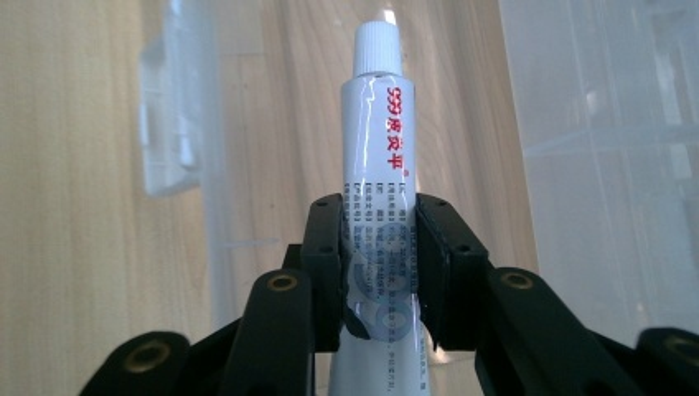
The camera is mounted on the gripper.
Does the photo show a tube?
yes
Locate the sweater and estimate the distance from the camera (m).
not in this picture
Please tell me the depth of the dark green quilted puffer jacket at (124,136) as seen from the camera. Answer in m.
not in view
